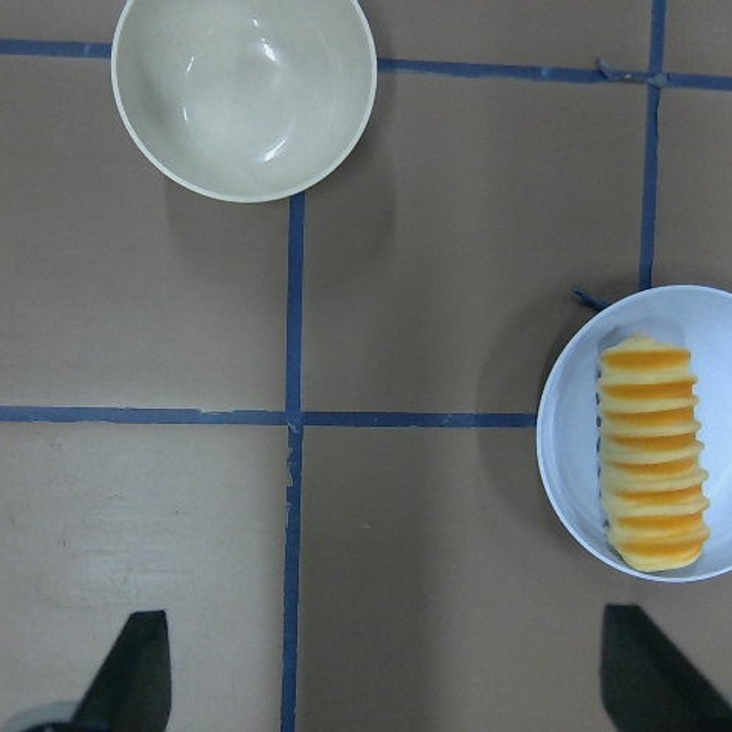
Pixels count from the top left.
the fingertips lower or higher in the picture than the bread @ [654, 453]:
lower
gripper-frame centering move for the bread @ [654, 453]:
right 195 mm; down 29 mm
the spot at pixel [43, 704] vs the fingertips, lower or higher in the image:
lower
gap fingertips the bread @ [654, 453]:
351 mm
